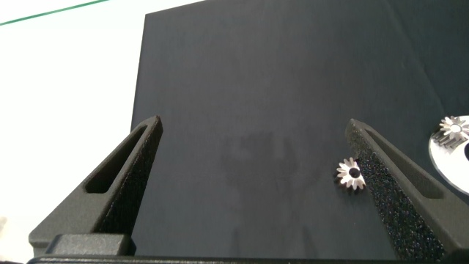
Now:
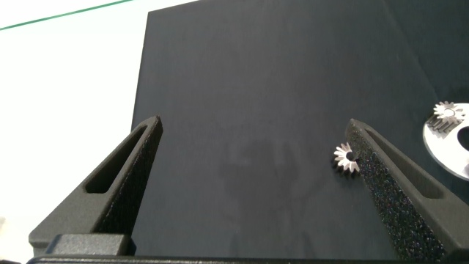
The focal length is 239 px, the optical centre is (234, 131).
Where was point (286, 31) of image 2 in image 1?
[288, 36]
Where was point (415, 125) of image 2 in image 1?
[421, 139]
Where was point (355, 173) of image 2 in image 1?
[358, 190]
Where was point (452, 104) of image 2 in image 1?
[459, 119]
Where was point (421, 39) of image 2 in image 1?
[428, 47]
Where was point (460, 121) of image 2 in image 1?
[467, 138]
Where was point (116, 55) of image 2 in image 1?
[113, 58]
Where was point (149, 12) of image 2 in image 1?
[147, 15]
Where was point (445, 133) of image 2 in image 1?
[451, 148]
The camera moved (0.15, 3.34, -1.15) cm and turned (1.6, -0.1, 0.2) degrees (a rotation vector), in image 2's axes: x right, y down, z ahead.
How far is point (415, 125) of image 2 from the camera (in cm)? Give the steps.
In image 1: (421, 139)
Lens distortion: small
Corrected for the turn = (421, 139) rotated by (-1.6, 0.1, -0.2) degrees = (422, 145)
Parallax in y = 145 - 125 = 20 px
Pixels from centre = 145 - 131 = 14 px
Depth = (focal length · move down - pixels from centre · move ahead) / parallax = (239 · 3.34 - 14 · (-1.15)) / 20 = (798.26 - (-16.1)) / 20 = 814.36 / 20 = 40.7 cm
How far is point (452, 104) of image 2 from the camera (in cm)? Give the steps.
In image 1: (459, 119)
Lens distortion: small
Corrected for the turn = (459, 119) rotated by (-1.6, 0.1, -0.2) degrees = (460, 125)
Parallax in y = 125 - 104 = 21 px
Pixels from centre = 125 - 131 = -6 px
Depth = (focal length · move down - pixels from centre · move ahead) / parallax = (239 · 3.34 - (-6) · (-1.15)) / 21 = (798.26 - 6.9) / 21 = 791.36 / 21 = 37.7 cm
